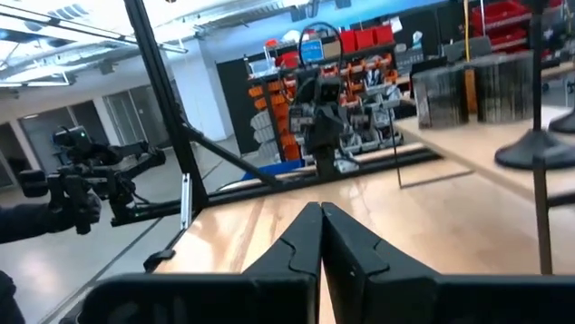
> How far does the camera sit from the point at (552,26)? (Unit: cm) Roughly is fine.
About 273 cm
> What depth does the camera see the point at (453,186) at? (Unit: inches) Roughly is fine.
About 23 in
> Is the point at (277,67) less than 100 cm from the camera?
Nope
